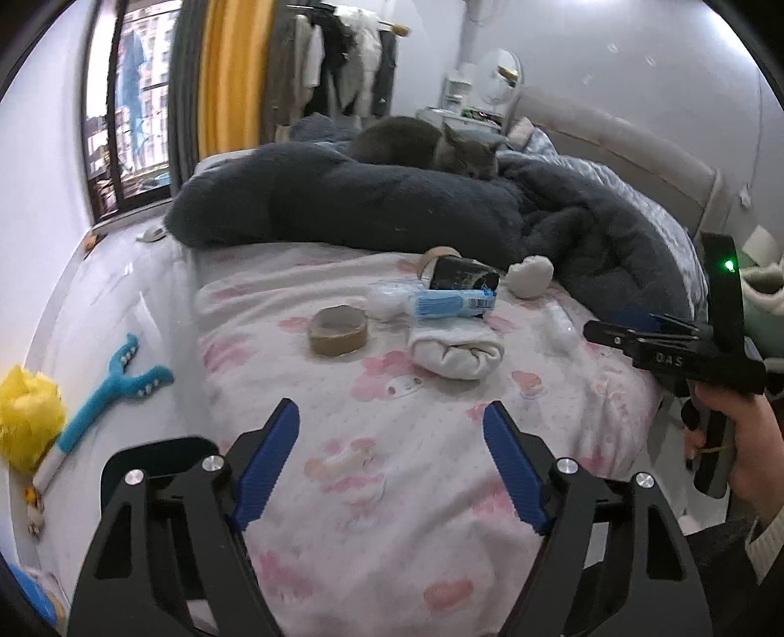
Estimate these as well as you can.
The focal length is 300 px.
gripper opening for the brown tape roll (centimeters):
5
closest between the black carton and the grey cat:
black carton
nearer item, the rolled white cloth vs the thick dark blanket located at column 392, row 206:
rolled white cloth
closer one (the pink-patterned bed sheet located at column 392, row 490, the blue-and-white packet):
pink-patterned bed sheet
